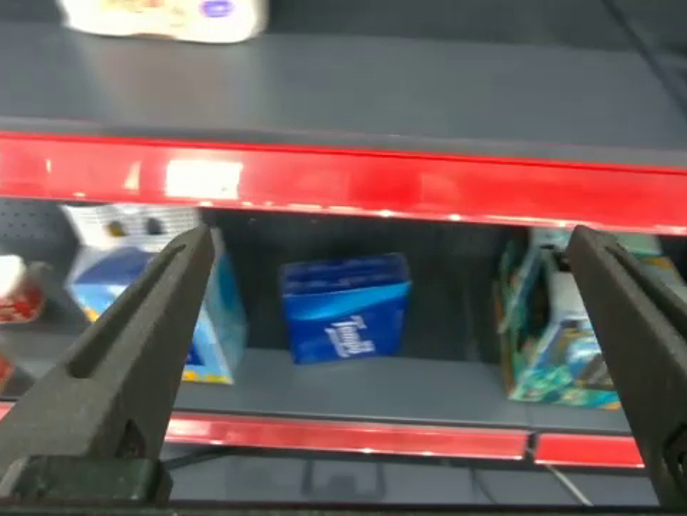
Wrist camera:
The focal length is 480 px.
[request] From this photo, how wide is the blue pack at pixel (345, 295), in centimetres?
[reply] 15.1
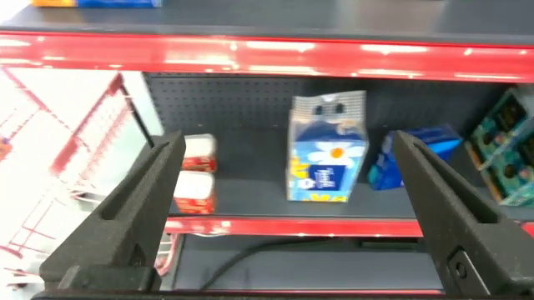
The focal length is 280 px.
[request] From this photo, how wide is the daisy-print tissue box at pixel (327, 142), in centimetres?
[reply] 14.7
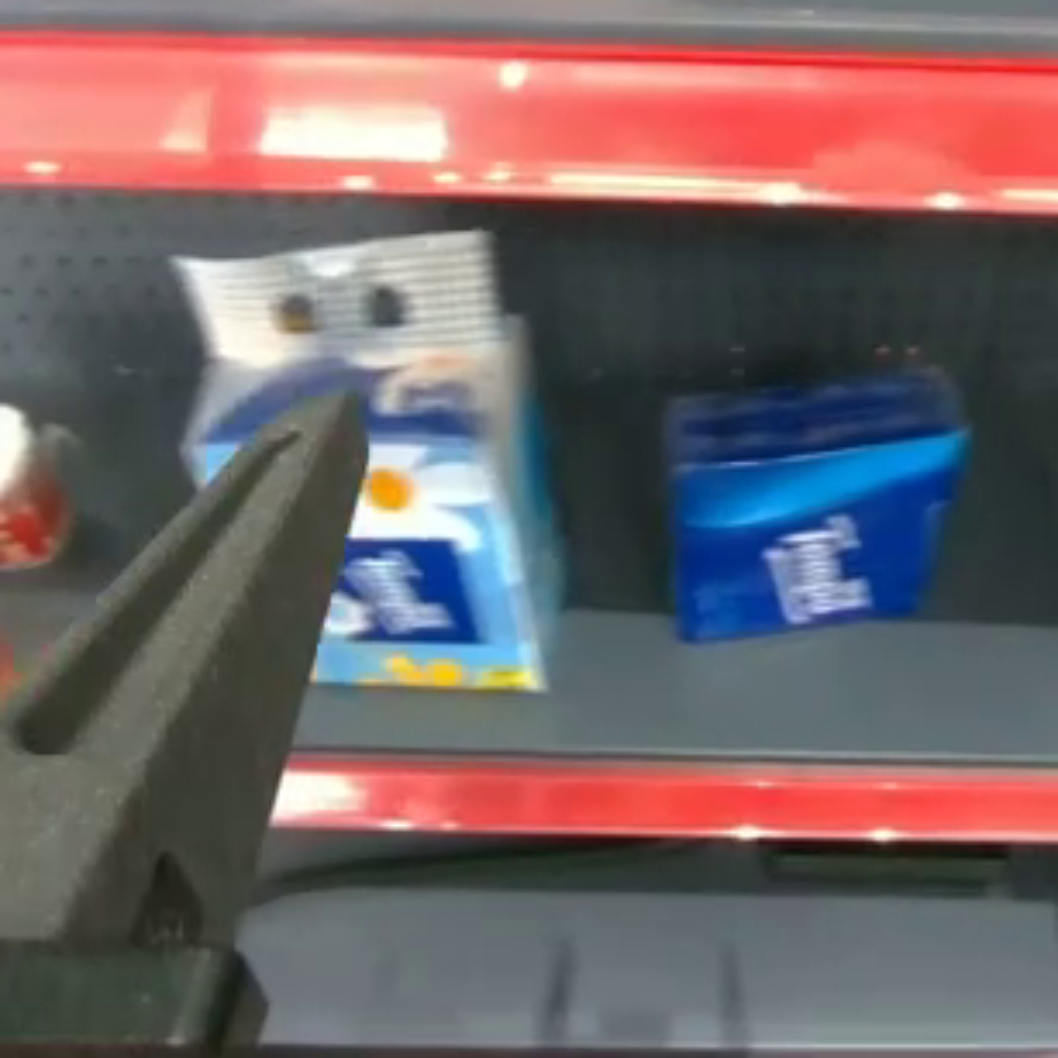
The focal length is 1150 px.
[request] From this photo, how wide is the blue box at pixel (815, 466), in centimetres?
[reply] 15.3
